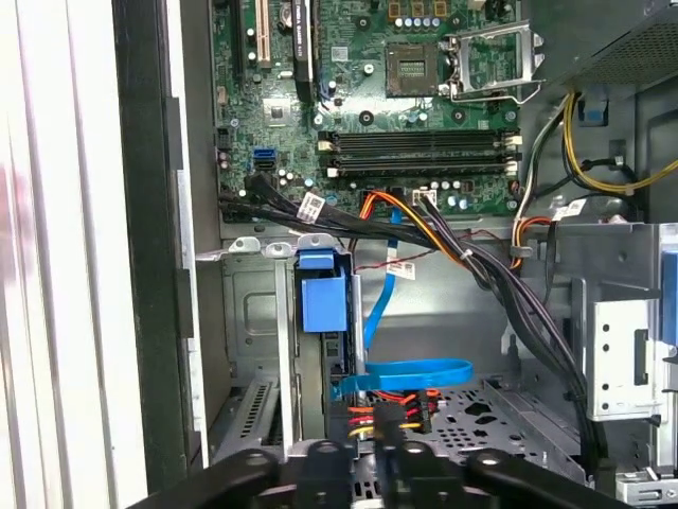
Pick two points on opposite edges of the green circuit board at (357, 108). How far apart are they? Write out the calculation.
True size ≈ 24.4 cm
Endpoints: (215, 108), (516, 108)
Size in the image = 516 − 215 = 301 px
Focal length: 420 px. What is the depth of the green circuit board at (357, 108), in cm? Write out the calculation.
Distance = focal length × true size / size in the image = 420 × 24.4 / 301 = 34.0 cm
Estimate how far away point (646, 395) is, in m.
0.211
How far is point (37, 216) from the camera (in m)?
0.353
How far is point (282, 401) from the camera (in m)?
0.211
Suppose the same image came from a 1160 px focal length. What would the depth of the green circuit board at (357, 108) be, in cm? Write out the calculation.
Distance = focal length × true size / size in the image = 1160 × 24.4 / 301 = 94.0 cm
